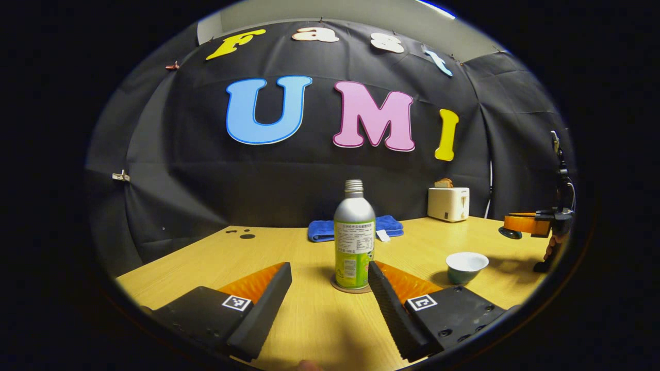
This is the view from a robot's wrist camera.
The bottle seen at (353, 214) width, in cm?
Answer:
My estimate is 6.0 centimeters.
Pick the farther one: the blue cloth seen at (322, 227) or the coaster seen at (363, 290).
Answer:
The blue cloth is further away.
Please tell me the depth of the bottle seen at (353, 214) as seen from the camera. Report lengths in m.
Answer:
The camera is 0.229 meters from the bottle seen at (353, 214).
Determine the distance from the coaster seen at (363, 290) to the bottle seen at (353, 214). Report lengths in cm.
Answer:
They're about 15.2 centimeters apart.
